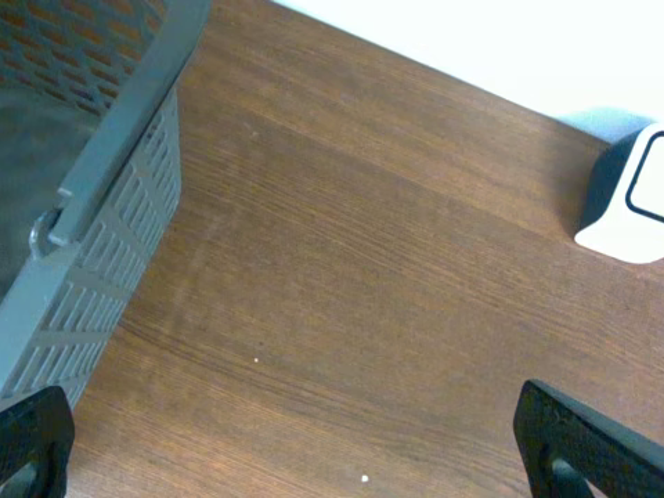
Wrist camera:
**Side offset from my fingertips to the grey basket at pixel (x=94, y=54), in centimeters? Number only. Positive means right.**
-16.8

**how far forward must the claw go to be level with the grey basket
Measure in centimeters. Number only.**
33.1

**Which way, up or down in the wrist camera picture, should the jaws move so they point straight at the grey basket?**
up

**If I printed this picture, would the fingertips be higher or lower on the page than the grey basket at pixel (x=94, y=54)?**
lower

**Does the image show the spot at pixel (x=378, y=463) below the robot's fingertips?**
yes

